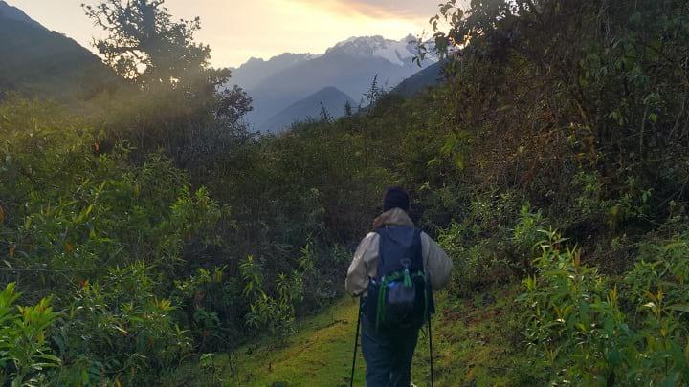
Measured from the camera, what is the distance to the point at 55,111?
9.25m

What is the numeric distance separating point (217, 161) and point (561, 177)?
10.5 meters

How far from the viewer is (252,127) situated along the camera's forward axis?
69.6 ft

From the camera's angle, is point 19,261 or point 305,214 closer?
point 19,261

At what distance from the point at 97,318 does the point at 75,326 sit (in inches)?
6.4

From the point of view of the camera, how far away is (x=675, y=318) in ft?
11.1

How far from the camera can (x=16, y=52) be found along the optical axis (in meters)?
76.5

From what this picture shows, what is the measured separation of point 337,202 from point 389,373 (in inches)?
344

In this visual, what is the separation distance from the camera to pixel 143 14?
99.8ft

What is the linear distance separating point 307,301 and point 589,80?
22.9 ft

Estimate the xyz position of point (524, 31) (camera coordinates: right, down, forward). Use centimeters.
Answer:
(229, -207, 556)

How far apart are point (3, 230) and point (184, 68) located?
979 inches

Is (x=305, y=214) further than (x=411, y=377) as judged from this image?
Yes

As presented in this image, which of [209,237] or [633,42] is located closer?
[633,42]

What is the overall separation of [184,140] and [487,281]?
12.6m

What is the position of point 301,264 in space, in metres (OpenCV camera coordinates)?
(-0.90, 1.49, 9.23)

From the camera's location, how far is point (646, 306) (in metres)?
3.06

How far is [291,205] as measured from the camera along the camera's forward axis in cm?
1220

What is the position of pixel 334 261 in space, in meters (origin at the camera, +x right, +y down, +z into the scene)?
(-0.26, 1.73, 11.15)

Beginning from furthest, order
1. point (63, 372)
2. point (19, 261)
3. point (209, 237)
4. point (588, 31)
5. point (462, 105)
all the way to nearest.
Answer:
point (209, 237), point (462, 105), point (588, 31), point (19, 261), point (63, 372)

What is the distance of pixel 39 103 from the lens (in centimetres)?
888

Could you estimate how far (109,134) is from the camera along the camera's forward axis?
14.0 m

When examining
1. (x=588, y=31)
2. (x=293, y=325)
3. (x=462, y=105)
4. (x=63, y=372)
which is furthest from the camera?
(x=293, y=325)
